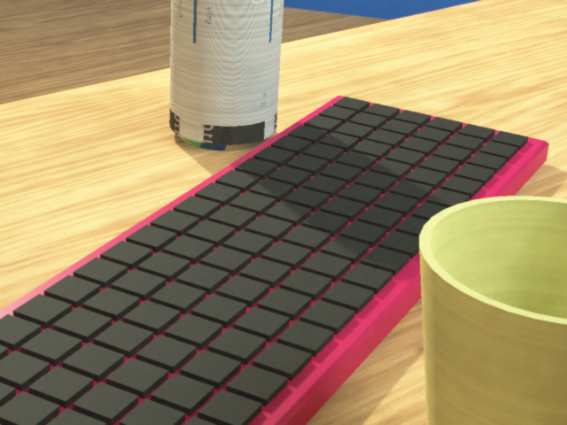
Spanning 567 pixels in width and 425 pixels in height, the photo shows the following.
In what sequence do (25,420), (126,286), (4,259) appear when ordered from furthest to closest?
(4,259) > (126,286) > (25,420)

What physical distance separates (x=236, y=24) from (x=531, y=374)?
336 millimetres

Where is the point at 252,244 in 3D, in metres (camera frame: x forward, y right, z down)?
(0.516, -0.014, 0.014)

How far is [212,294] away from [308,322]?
1.64 inches

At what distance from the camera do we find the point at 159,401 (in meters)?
0.407

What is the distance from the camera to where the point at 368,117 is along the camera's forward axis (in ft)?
2.192

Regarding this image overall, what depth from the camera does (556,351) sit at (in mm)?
324

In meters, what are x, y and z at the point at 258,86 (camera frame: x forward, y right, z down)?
(0.641, -0.014, -0.068)

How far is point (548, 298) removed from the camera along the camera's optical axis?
40.2cm

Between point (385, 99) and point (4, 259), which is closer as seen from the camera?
point (4, 259)

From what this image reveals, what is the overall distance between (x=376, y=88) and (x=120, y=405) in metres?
0.411

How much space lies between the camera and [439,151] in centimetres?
62.6

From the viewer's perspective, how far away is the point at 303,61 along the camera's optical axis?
0.810m

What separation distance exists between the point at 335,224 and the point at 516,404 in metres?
0.211

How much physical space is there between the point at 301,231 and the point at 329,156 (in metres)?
0.092

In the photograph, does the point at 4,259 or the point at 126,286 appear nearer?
the point at 126,286

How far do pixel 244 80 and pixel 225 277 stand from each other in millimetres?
176

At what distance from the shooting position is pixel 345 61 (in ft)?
2.672

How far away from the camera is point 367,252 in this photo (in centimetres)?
52.2

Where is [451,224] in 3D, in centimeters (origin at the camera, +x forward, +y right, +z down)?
(38.1, 5.4, 0.4)

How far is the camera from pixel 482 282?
0.397 meters

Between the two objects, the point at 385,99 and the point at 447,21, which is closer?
the point at 385,99

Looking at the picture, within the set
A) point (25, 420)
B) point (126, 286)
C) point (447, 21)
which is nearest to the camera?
point (25, 420)
